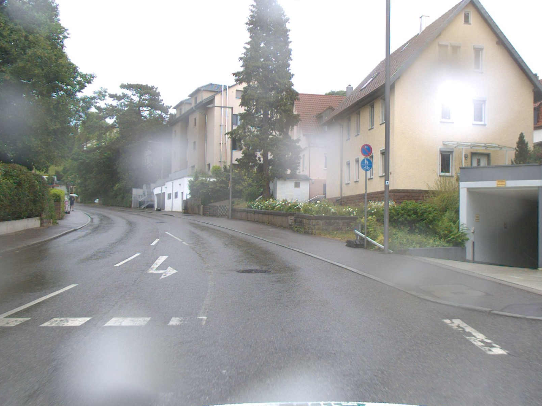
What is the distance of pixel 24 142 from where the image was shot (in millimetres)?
24662

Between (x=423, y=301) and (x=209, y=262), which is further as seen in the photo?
(x=209, y=262)

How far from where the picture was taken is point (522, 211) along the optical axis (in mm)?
23035

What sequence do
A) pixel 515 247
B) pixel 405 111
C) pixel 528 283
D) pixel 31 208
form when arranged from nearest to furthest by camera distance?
pixel 528 283 < pixel 515 247 < pixel 31 208 < pixel 405 111

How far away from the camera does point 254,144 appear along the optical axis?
39.3 meters

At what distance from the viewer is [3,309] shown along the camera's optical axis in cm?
826

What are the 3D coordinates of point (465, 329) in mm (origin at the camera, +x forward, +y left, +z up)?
(6686, -2409, -1497)

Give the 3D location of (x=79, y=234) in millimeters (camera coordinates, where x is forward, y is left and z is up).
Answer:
(25643, 8816, -1399)

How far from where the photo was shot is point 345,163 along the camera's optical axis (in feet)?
124

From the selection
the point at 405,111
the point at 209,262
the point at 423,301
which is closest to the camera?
the point at 423,301

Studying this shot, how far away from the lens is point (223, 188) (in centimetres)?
5048

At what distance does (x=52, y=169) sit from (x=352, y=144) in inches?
732

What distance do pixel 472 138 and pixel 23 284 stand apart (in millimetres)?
25817

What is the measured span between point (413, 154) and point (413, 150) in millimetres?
198

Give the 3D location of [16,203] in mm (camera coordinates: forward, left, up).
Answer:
(21439, 9760, -30)

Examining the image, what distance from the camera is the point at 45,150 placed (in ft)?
80.8

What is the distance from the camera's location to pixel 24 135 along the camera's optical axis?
82.9ft

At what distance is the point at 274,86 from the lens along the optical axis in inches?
1685

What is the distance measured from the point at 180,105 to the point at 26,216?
53313 millimetres

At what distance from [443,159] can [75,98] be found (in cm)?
2247

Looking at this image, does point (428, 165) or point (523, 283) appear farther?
point (428, 165)

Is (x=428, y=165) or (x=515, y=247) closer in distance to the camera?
(x=515, y=247)

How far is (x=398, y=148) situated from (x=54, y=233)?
17.7 meters
